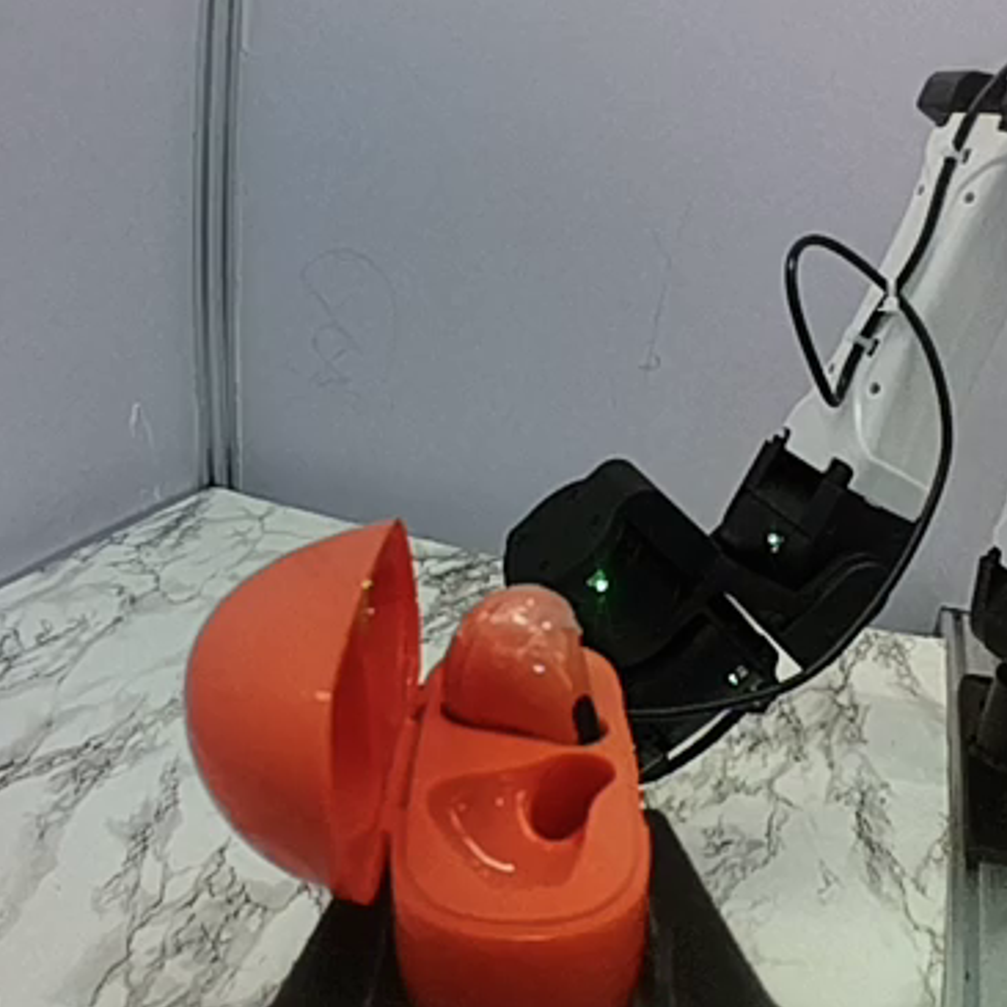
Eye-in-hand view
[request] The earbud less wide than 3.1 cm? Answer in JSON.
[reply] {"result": true}
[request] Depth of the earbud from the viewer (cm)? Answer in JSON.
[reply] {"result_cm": 8.2}
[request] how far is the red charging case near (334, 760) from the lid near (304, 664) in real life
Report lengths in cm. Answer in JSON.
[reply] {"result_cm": 0.8}
